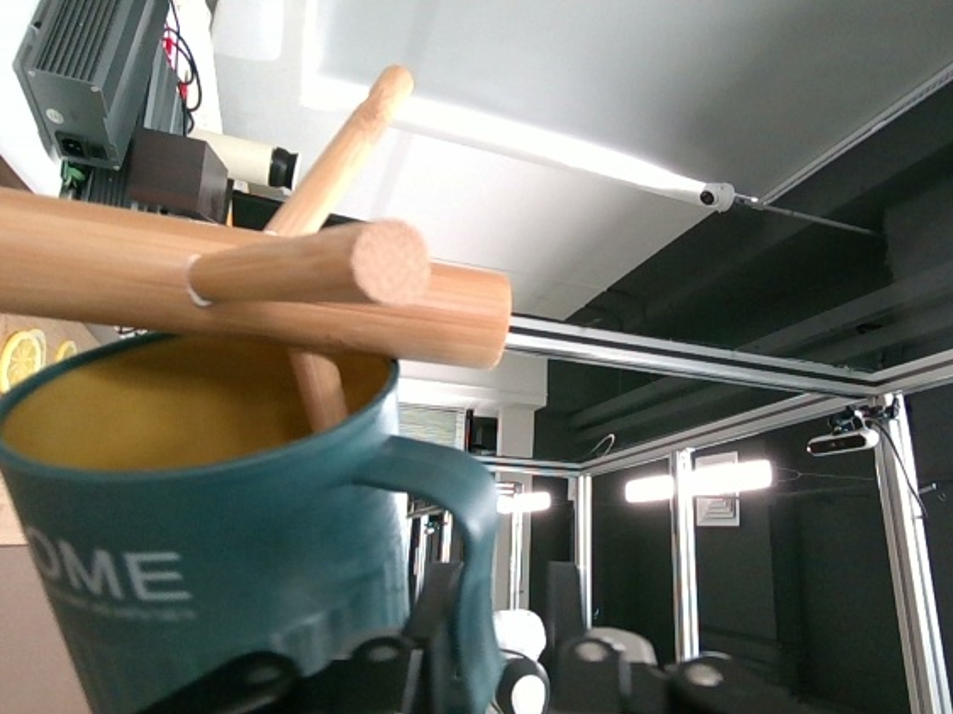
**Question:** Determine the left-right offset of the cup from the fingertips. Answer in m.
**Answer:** left 0.050

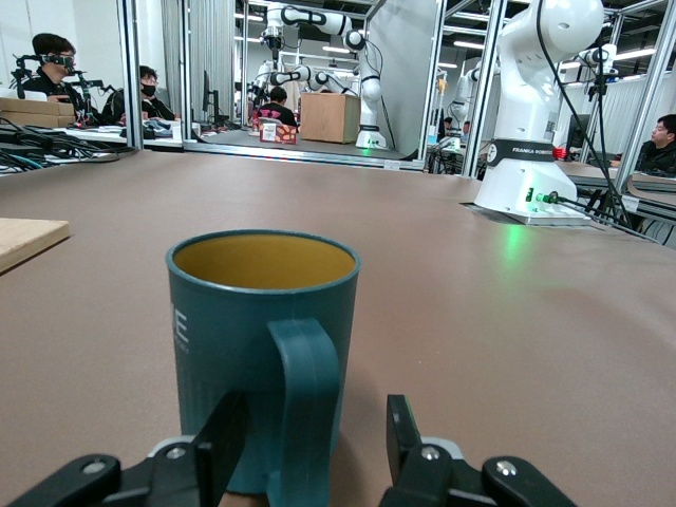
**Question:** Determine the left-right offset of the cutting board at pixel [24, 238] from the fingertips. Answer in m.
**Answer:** left 0.302

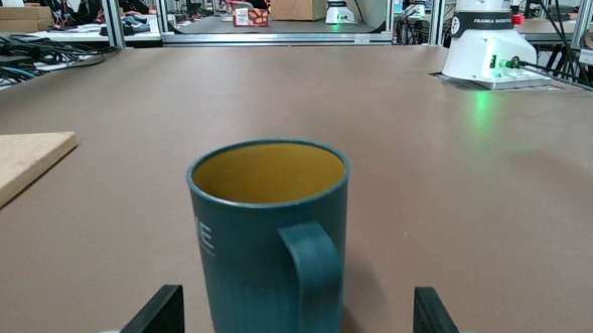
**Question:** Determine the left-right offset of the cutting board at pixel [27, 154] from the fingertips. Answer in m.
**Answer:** left 0.310

